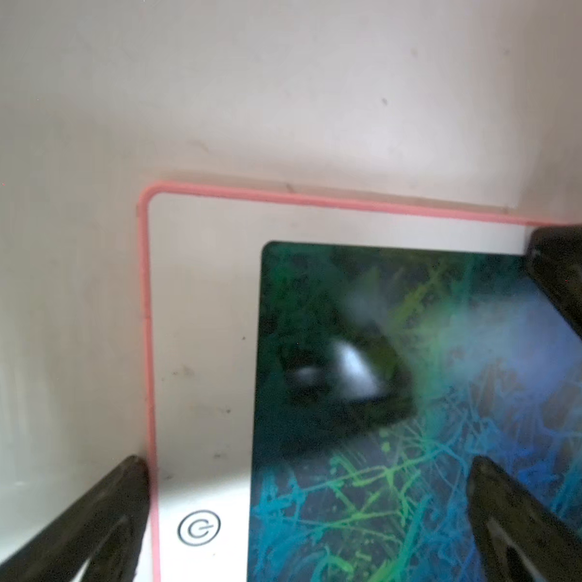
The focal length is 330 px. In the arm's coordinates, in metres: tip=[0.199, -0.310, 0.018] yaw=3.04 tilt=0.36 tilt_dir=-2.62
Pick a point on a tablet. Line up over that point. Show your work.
Tablet: pixel (197, 312)
Going straight down, the gripper lands at: (302, 460)
Error right in the picture: about -0.027 m
Error up in the picture: about 0.048 m
Picture right, in the arm's axes = (cos(yaw), sin(yaw)) = (cos(3.04), sin(3.04)) = (-0.995, 0.101)
Picture up, in the arm's axes = (-sin(yaw), cos(yaw)) = (-0.101, -0.995)
Move = error right * picture right + error up * picture up = -0.027 * (-0.995, 0.101) + 0.048 * (-0.101, -0.995) = (0.022, -0.050) m
New position = tip + move = (0.199, -0.310) + (0.022, -0.050) = (0.221, -0.360) m
Distance to move = sqrt(0.022^2 + (-0.050)^2) = 0.055 m
Lined up before moving (within 0.02 m)? 0.055 >= 0.02, so no
